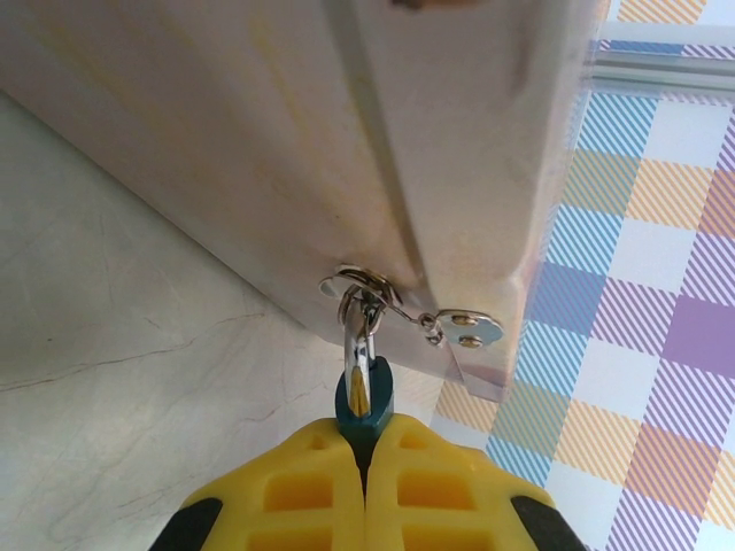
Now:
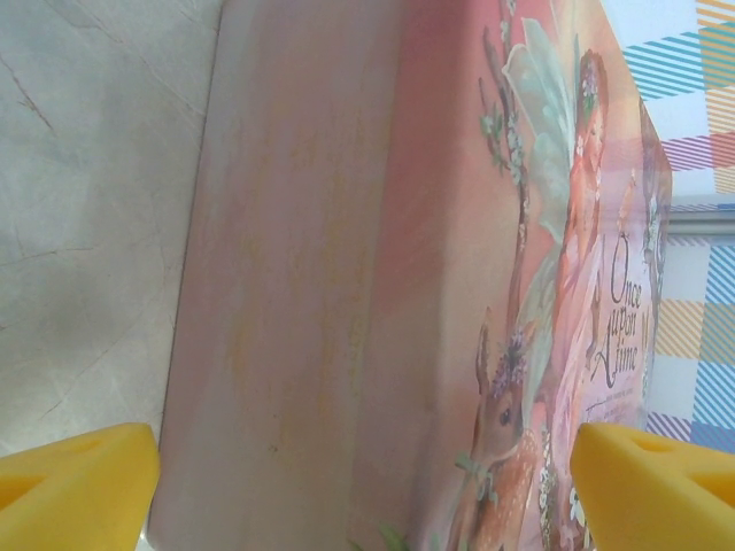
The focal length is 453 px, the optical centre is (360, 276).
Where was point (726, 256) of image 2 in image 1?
[603, 104]
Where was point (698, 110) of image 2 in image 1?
out of view
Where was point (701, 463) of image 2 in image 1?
on the gripper
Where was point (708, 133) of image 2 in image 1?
out of view
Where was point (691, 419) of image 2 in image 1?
[542, 258]
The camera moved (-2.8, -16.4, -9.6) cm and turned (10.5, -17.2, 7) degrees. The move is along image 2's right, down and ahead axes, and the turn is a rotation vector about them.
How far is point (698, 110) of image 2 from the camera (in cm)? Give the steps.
In image 1: out of view, so can't triangulate
Estimated depth ≈ 44.4 cm
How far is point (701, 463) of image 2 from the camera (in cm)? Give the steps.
In image 1: it moves with the camera, so can't triangulate
Estimated depth ≈ 7.2 cm
